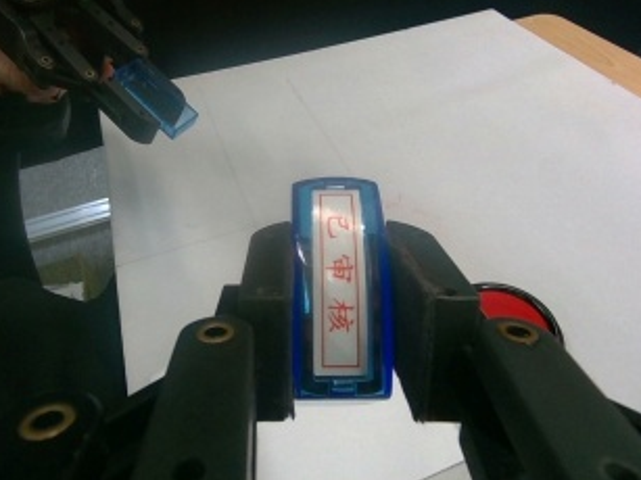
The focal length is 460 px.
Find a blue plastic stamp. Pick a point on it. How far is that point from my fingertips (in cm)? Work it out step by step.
Where the fingertips would meet: pixel (333, 261), depth ≈ 11.2 cm
Blue plastic stamp: pixel (343, 362), depth ≈ 8.5 cm
Forward = object depth − fingertip depth = 8.5 − 11.2 = -2.7 cm
Right of the fingertips ≈ 0.0 cm
Down from the fingertips ≈ 1.7 cm
Distance = √(forward² + right² + down²) = √((-2.7)² + 0.0² + 1.7²) = 3.2 cm
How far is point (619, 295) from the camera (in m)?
0.290
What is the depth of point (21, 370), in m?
0.293
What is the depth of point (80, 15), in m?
0.276
